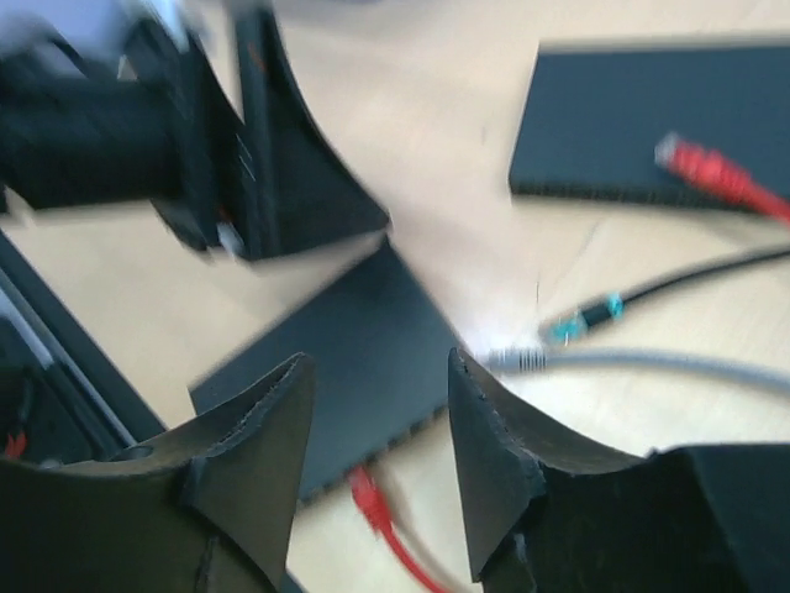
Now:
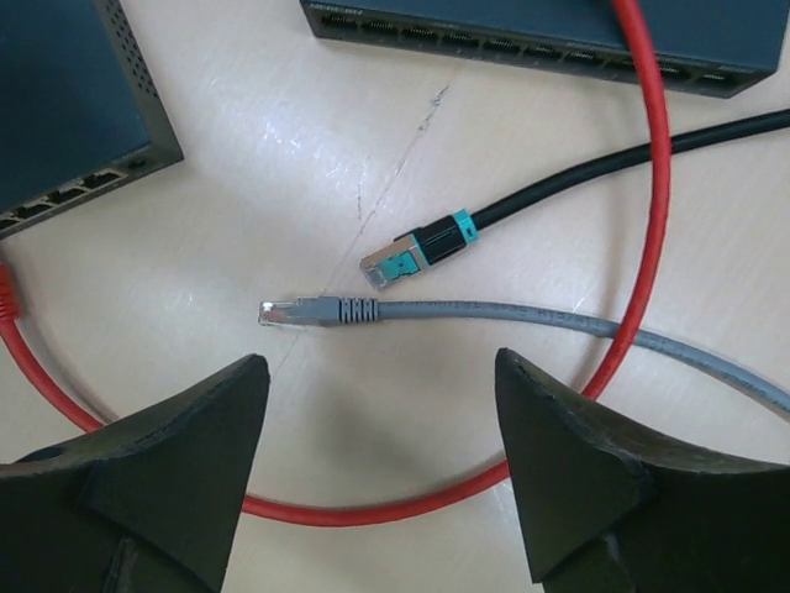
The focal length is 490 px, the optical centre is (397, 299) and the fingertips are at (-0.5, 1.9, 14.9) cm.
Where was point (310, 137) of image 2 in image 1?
[507, 255]
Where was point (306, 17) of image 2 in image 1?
[509, 184]
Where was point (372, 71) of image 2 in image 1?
[548, 215]
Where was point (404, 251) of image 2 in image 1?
[569, 320]
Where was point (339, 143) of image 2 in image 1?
[525, 259]
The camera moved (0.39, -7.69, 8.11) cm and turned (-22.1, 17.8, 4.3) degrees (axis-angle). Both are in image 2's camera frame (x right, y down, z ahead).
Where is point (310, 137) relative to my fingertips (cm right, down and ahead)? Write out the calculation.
In image 1: (507, 255)
Lens distortion: small
With the camera's turn undone = (507, 255) rotated by (22.1, -17.8, -4.3) degrees = (343, 45)
Parallax in y = 45 - 137 = -92 px
Pixels from centre = 45 - 299 = -254 px
Depth = (focal length * move down - pixels from centre * move ahead) / parallax = (490 * (-7.69) - (-254) * 8.11) / (-92) = (-3768.1 - (-2059.94)) / (-92) = -1708.16 / (-92) = 18.6 cm
Right of the camera = (x - centre x) * depth / focal length = (310 - 397) * 18.6 / 490 = -3.3 cm
Down from the camera = (y - centre y) * depth / focal length = (137 - 299) * 18.6 / 490 = -6.1 cm
From the fingertips = (right, down, depth) - fingertips = (-3.3, -6.1, 18.6) - (-0.5, 1.9, 14.9) = (-2.8, -8.0, 3.7) cm
Between the fingers? no
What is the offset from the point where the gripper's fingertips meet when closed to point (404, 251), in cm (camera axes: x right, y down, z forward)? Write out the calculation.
In image 1: (569, 320)
Lens distortion: small
With the camera's turn undone = (569, 320) rotated by (22.1, -17.8, -4.3) degrees = (408, 120)
Parallax in y = 120 - 251 = -131 px
Pixels from centre = 120 - 299 = -179 px
Depth = (focal length * move down - pixels from centre * move ahead) / parallax = (490 * (-7.69) - (-179) * 8.11) / (-131) = (-3768.1 - (-1451.69)) / (-131) = -2316.41 / (-131) = 17.7 cm
Right of the camera = (x - centre x) * depth / focal length = (404 - 397) * 17.7 / 490 = 0.3 cm
Down from the camera = (y - centre y) * depth / focal length = (251 - 299) * 17.7 / 490 = -1.7 cm
From the fingertips = (right, down, depth) - fingertips = (0.3, -1.7, 17.7) - (-0.5, 1.9, 14.9) = (0.8, -3.6, 2.8) cm
Between the fingers? no
